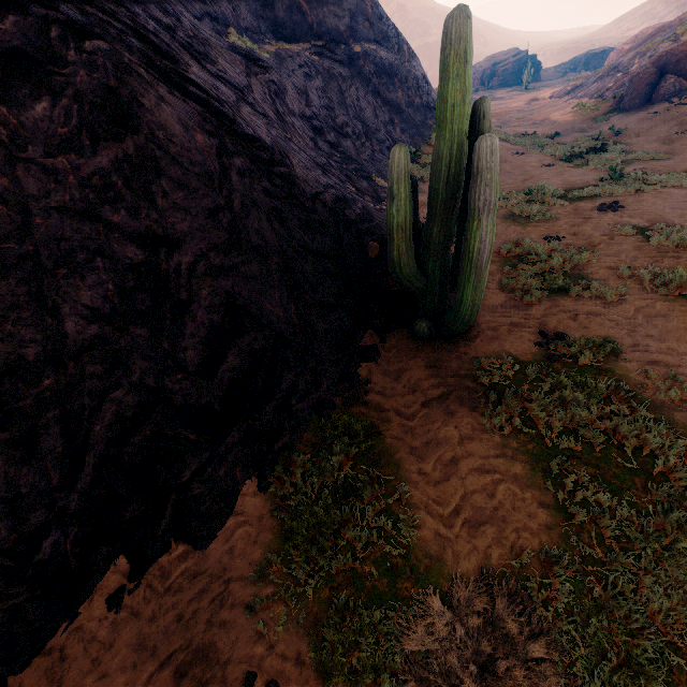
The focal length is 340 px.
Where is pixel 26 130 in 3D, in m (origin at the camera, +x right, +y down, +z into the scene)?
(-2.90, -1.95, 3.14)

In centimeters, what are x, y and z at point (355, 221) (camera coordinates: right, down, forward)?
(25, -249, 702)

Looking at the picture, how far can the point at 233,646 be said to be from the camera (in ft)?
9.41

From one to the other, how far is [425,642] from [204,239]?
435 centimetres

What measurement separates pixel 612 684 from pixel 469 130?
18.7ft

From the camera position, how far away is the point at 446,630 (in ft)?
8.16

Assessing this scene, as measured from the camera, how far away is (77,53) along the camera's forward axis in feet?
11.3

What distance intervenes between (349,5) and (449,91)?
19.3 m

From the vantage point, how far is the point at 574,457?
3928 millimetres

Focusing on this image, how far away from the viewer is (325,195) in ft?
22.0

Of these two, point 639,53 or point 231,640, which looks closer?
point 231,640

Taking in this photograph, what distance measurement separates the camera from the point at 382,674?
8.39ft

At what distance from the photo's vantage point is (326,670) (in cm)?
264

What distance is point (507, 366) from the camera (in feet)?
16.7

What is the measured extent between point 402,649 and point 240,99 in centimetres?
917

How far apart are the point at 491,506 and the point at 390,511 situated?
1.03 meters

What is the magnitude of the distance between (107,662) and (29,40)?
18.5 ft

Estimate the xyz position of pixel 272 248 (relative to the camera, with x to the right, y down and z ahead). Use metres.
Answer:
(-1.01, -1.35, 4.87)

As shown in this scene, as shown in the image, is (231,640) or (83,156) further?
(83,156)

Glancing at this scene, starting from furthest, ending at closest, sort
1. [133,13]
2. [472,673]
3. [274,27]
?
[274,27] → [133,13] → [472,673]

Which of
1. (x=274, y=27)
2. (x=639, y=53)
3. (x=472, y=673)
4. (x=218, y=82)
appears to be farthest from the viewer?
(x=639, y=53)

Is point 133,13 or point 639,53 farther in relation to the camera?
point 639,53

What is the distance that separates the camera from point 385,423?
453 centimetres
